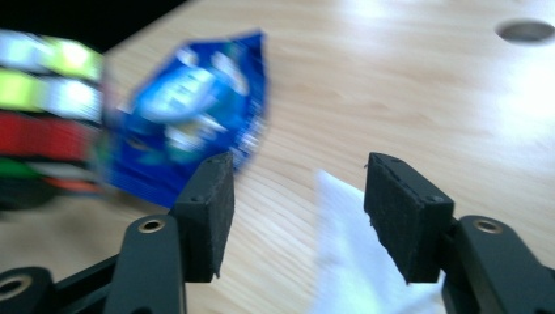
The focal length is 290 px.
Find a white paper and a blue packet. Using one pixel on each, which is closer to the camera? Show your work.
White paper: pixel (347, 268), depth ~ 18.1 cm
Blue packet: pixel (190, 123), depth ~ 25.1 cm
Compare the depths: 18.1 < 25.1
Closer: white paper
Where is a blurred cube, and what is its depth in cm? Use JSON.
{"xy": [46, 123], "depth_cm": 16.5}
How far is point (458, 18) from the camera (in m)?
0.339
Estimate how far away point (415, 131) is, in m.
0.243
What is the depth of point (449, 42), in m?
0.313
